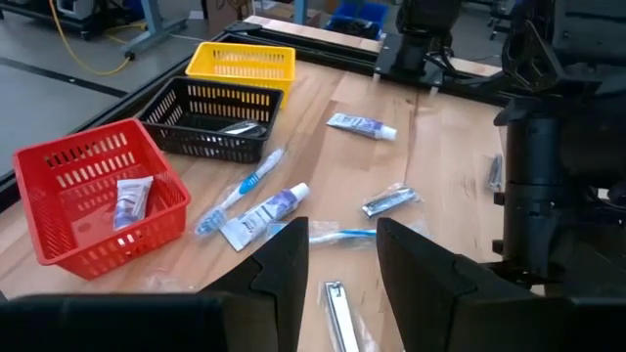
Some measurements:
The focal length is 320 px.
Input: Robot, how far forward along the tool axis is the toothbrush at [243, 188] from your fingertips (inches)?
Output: 9.2in
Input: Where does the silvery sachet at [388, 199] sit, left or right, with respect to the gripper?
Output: Right
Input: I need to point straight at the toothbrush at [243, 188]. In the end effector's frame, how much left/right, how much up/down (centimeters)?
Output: Left by 9.2cm, down by 7.5cm
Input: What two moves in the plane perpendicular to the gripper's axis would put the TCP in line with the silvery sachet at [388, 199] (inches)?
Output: Right by 2.9in, down by 3.6in
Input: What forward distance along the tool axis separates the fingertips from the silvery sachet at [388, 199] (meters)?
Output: 0.239m
